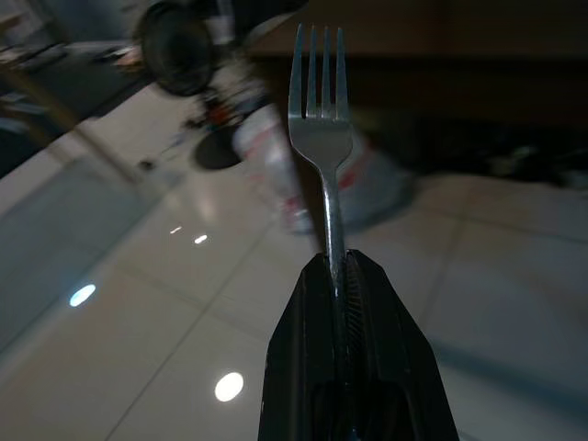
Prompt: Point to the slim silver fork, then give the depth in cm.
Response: (319, 120), 13 centimeters

